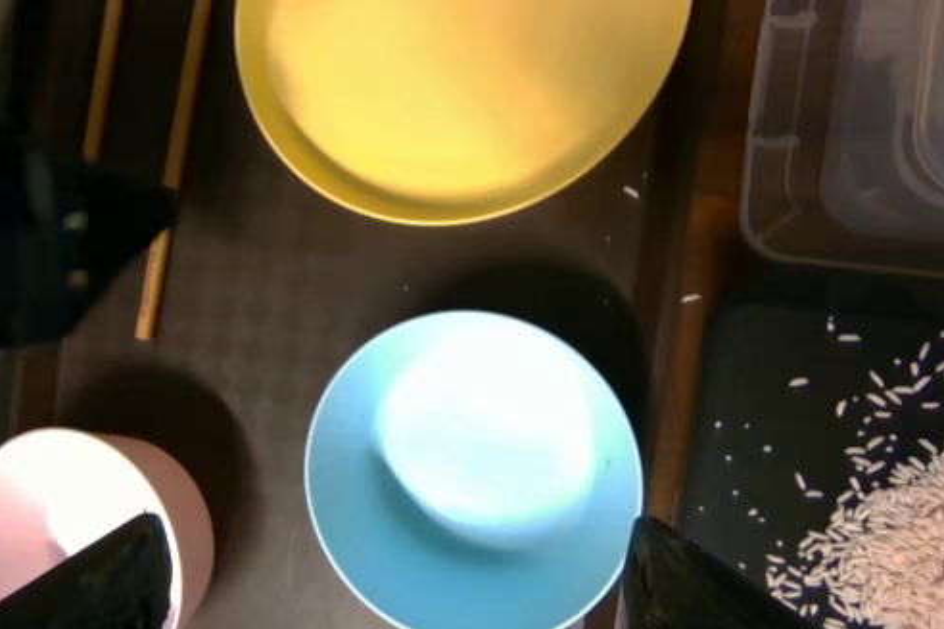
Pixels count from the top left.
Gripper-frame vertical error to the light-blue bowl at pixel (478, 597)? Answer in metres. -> 0.122 m down.
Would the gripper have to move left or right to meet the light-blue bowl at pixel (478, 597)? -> Right.
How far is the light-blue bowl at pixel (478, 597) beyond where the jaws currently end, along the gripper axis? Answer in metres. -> 0.110 m.
